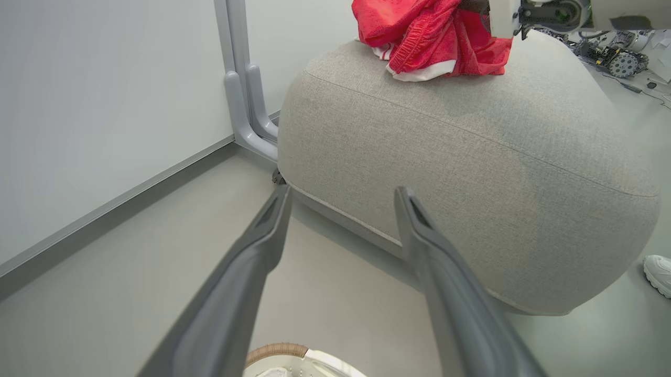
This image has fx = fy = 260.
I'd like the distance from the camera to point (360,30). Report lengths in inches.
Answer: 15.3 in
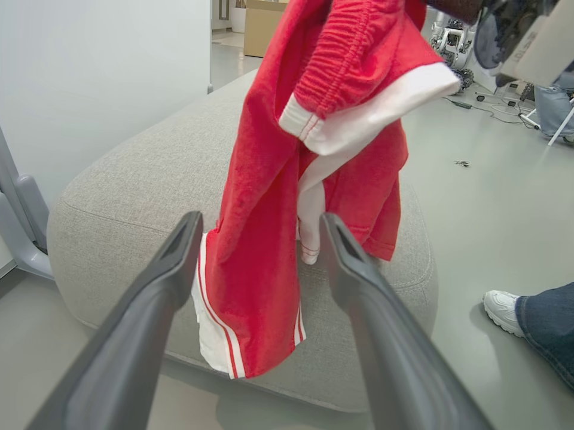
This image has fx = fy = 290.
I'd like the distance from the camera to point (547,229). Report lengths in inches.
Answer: 49.6 in
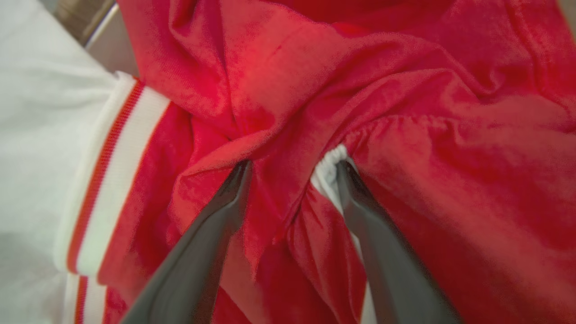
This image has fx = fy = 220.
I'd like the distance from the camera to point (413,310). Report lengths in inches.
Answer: 2.0 in
